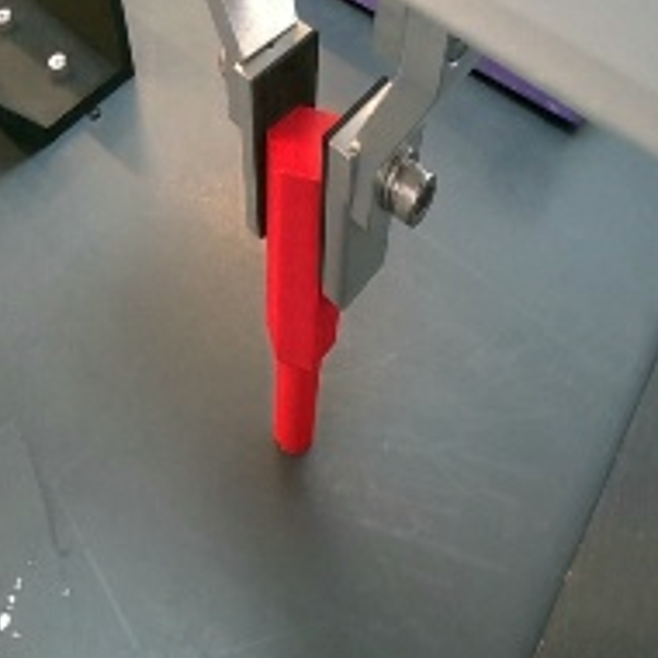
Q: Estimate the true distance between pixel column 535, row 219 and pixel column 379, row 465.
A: 12.7 cm
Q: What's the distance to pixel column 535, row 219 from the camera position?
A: 26.6 cm
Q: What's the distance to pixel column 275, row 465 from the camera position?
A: 20.0 cm
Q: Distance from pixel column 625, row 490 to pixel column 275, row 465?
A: 12.1 cm
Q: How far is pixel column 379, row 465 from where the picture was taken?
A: 20.3 cm
